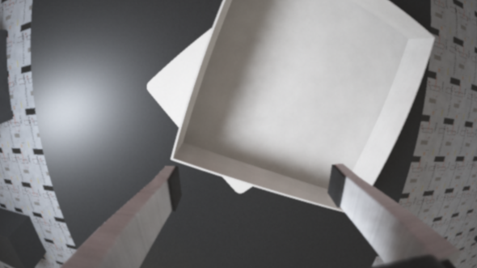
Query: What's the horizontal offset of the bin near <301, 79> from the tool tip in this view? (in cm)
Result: right 8.5 cm
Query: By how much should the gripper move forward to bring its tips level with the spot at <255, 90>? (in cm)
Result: 23.4 cm
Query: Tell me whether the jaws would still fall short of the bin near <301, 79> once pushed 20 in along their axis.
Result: no
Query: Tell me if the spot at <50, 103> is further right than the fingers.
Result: no
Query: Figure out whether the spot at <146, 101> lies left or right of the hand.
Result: left
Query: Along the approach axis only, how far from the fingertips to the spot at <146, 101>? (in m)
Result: 0.236 m
